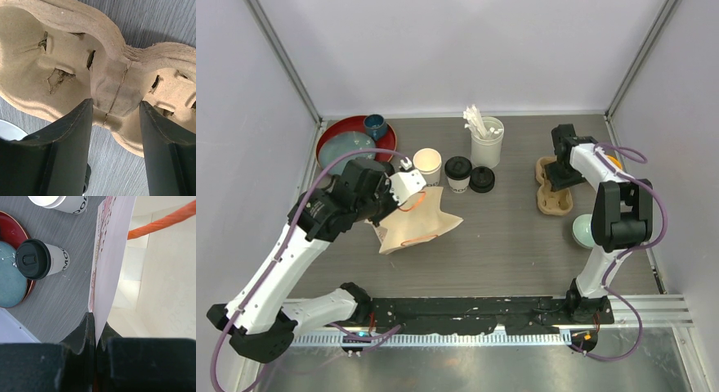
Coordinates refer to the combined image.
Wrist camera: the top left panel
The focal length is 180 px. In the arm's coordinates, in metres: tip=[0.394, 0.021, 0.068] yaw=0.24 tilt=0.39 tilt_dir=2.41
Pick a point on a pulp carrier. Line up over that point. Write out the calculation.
Pulp carrier: pixel (25, 51)
Spot straight below the gripper: (115, 105)
Offset right in the picture ~ -0.076 m
Offset up in the picture ~ 0.038 m
Picture right, in the arm's axes = (cos(yaw), sin(yaw)) = (cos(0.24), sin(0.24)) = (0.971, 0.238)
Picture up, in the arm's axes = (-sin(yaw), cos(yaw)) = (-0.238, 0.971)
Move = offset right * picture right + offset up * picture up = -0.076 * (0.971, 0.238) + 0.038 * (-0.238, 0.971) = (-0.083, 0.019) m
Target = tip + move = (0.394, 0.021) + (-0.083, 0.019) = (0.311, 0.040) m
Length of the move = sqrt((-0.083)**2 + 0.019**2) = 0.085 m
Lined up before moving (within 0.02 m)? 0.085 >= 0.02, so no
